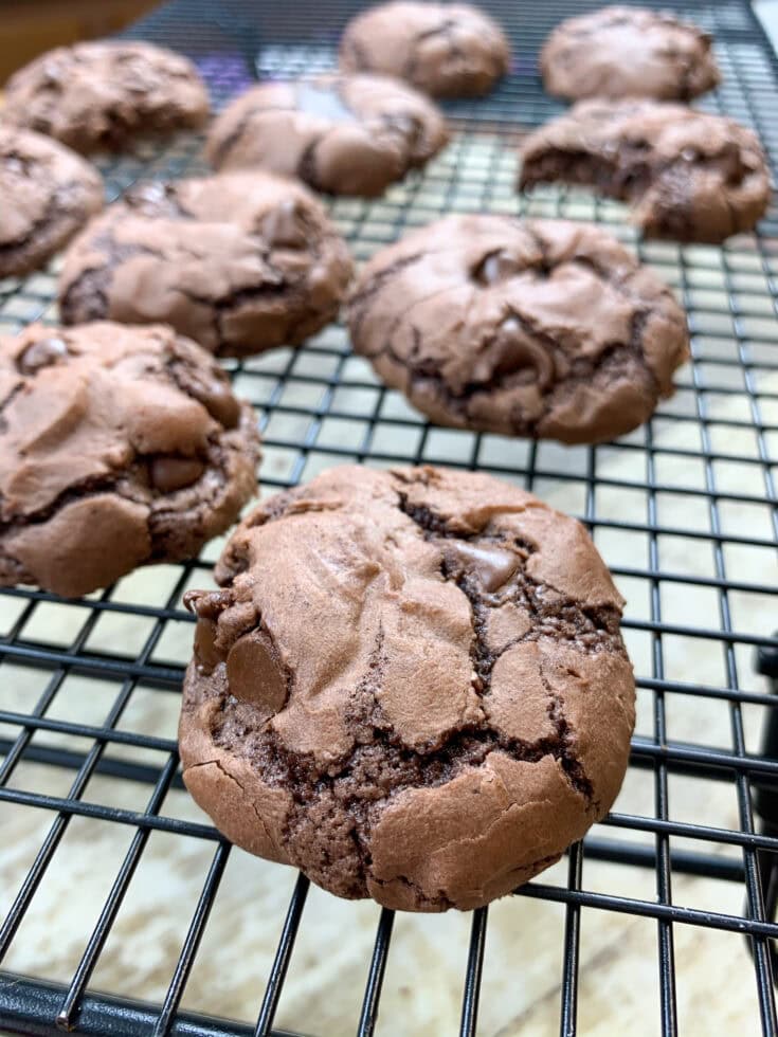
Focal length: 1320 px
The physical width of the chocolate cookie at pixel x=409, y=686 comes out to 7 cm.
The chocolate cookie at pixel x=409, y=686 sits 19 cm from the camera.
